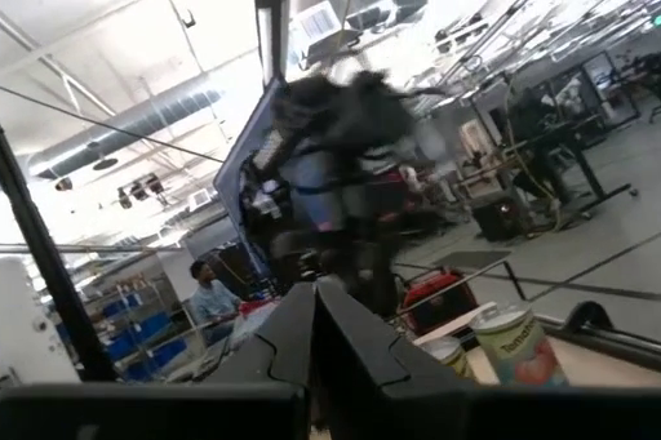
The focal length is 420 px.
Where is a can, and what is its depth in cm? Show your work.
Pixel: (511, 338)
Edge pixels: (491, 364), (545, 337)
Apparent size = √((545 − 491)² + (364 − 337)²) = 60 px
Real size ≈ 6.4 cm
Depth = focal length × real size / apparent size = 420 × 6.4 / 60 = 44.8 cm
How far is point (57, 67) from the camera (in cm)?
326.7
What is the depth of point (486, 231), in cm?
494.2
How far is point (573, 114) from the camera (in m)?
4.632
